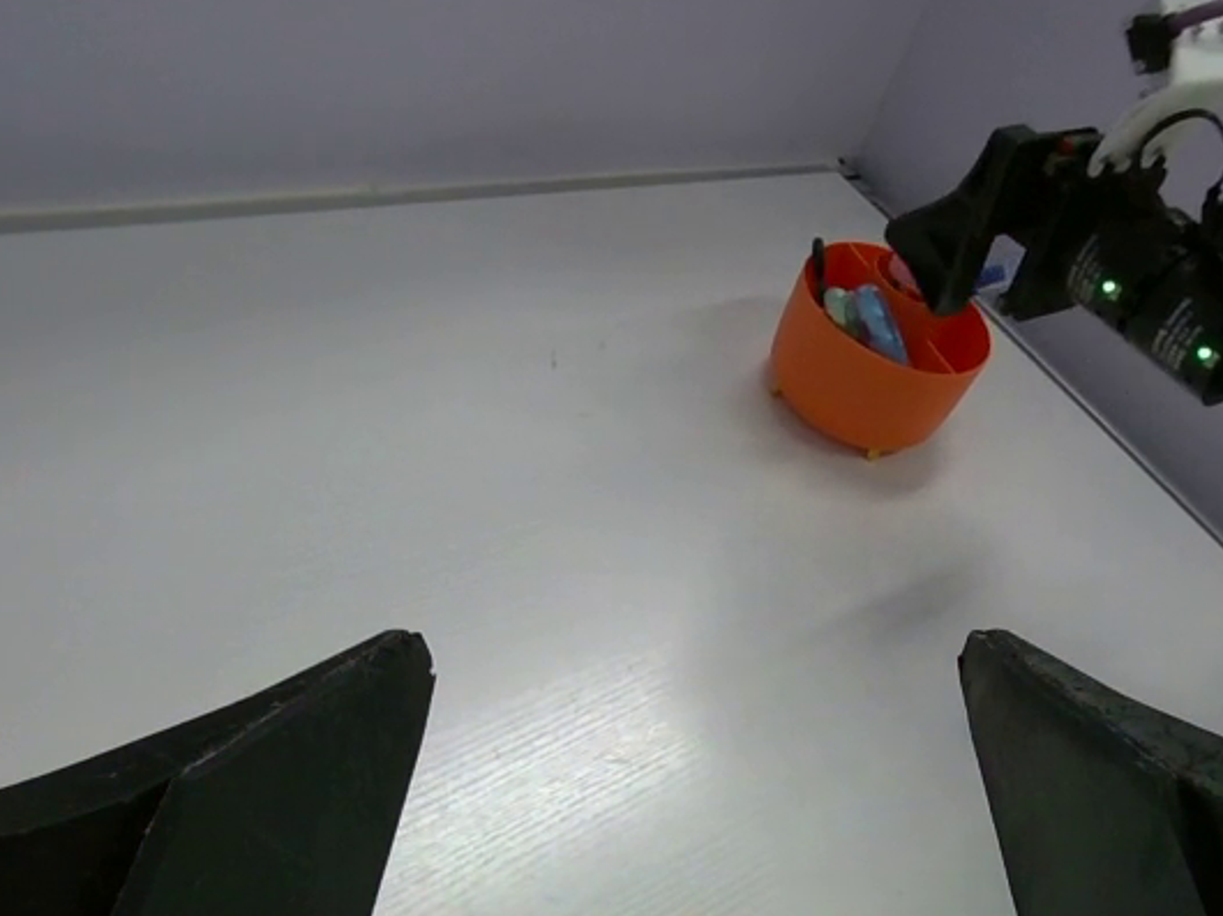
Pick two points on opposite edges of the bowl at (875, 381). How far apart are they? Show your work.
Physical size: about 13.9 cm
Edges: (790, 296), (953, 409)
Apparent size = sqrt((953 - 790)^2 + (409 - 296)^2) = 198 px
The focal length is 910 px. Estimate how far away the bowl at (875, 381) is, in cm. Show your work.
Distance from the camera = focal length * physical size / apparent size = 910 * 13.9 / 198 = 63.9 cm
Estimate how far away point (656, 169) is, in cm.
85.2
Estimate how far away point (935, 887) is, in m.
0.48
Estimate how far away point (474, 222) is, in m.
0.69
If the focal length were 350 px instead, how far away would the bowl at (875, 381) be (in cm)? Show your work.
Distance from the camera = focal length * physical size / apparent size = 350 * 13.9 / 198 = 24.6 cm
